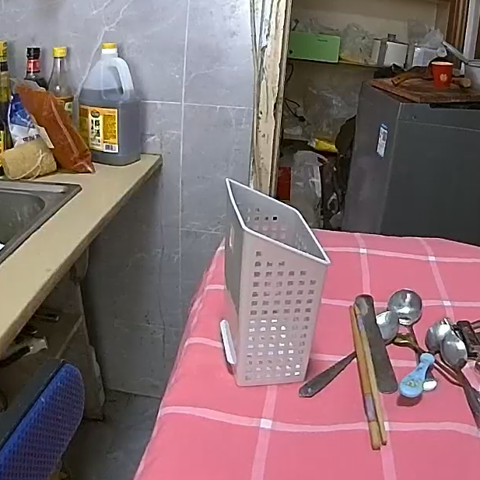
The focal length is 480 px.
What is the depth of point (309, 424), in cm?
39.4
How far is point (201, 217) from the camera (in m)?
1.096
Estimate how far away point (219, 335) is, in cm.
50.2
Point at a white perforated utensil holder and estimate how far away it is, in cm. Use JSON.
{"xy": [275, 256], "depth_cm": 37.9}
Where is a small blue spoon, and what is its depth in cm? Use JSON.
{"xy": [413, 386], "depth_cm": 42.0}
